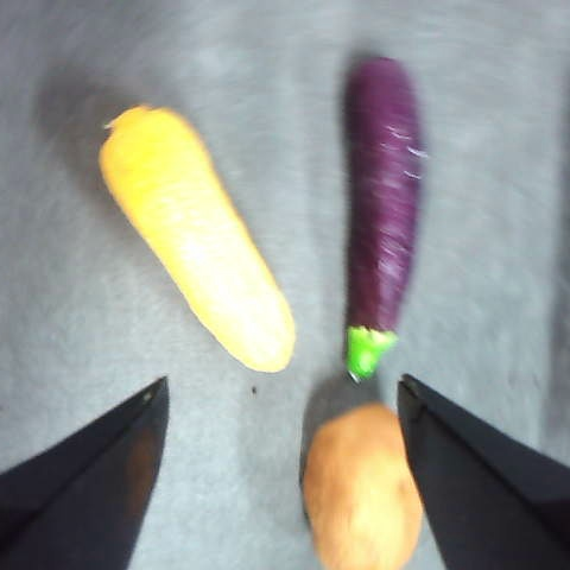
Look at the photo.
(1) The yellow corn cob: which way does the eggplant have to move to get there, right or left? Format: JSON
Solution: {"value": "left"}
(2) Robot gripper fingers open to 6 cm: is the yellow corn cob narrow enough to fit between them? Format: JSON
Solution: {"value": true}
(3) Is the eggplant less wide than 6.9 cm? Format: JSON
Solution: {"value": true}
